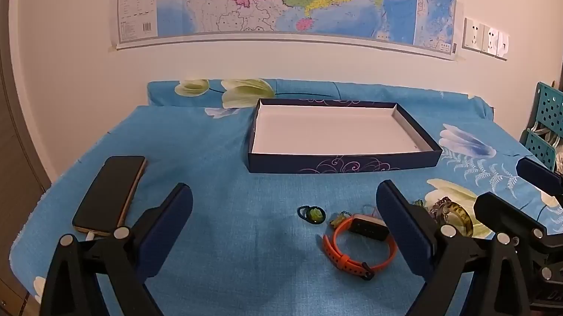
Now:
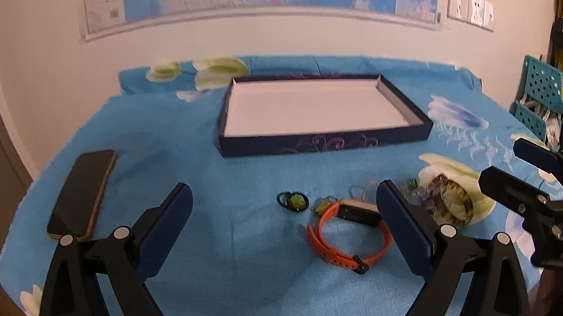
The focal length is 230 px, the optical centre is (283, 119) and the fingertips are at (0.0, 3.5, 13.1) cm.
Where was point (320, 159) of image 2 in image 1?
[337, 179]
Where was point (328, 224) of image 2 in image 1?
[342, 235]
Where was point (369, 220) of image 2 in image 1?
[378, 234]
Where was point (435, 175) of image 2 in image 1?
[440, 198]
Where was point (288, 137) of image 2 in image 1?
[310, 157]
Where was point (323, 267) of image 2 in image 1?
[335, 272]
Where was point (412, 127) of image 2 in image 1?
[422, 154]
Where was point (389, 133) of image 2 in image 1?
[401, 158]
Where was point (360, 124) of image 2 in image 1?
[375, 149]
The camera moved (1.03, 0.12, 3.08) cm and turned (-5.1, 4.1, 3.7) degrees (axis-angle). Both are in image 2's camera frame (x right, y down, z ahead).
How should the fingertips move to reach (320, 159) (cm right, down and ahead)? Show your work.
Same point in image 1: (337, 179)
Lens distortion: small
With the camera's turn undone = (337, 179) rotated by (5.1, -4.1, -3.7) degrees = (322, 154)
Shift in y = 154 - 159 = -5 px, too small to triangulate
Depth: about 26.9 cm
Right of the camera: about 4.4 cm
Down from the camera: about 4.9 cm
From the fingertips = (right, down, depth) - fingertips = (4.4, 4.9, 26.9) - (0.0, 3.5, 13.1) = (4.4, 1.4, 13.8) cm
Between the fingers? no
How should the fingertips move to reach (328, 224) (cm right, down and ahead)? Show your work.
Same point in image 1: (342, 235)
Lens distortion: too large to triangulate
Depth: about 19.1 cm
Right of the camera: about 4.1 cm
Down from the camera: about 9.6 cm
From the fingertips = (right, down, depth) - fingertips = (4.1, 9.6, 19.1) - (0.0, 3.5, 13.1) = (4.1, 6.1, 6.0) cm
Between the fingers? no
